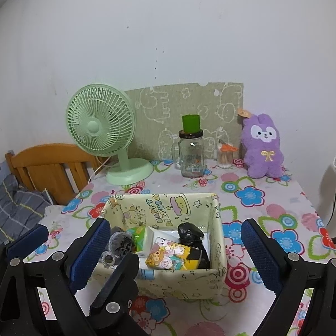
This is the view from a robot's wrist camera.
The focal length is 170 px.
What's the camera's distance to the purple plush rabbit at (263, 149)? Answer: 452 mm
Which is at a greater distance from the camera, the spot at (260, 71) or the wooden bed headboard at (45, 165)? Answer: the wooden bed headboard at (45, 165)
Let me know whether the green cap at (191, 124) is farther from the camera than 900 mm. True or false? Answer: false
Seen from the camera, which is farther off, the spot at (186, 182) or the flower-printed cloth at (254, 193)? Answer: the spot at (186, 182)
How far does the camera sit from the pale green desk fan at (101, 126)? Answer: 410 mm
Is the spot at (284, 202) or is the cream cartoon-printed fabric box at (215, 249) the farther one from the camera? Answer: the spot at (284, 202)
Find the distance between the green cap at (191, 124) and the flower-printed cloth at (254, 193). Answer: 256 mm
Next: the spot at (141, 315) or the spot at (313, 236), which is closer to the camera? Answer: the spot at (141, 315)
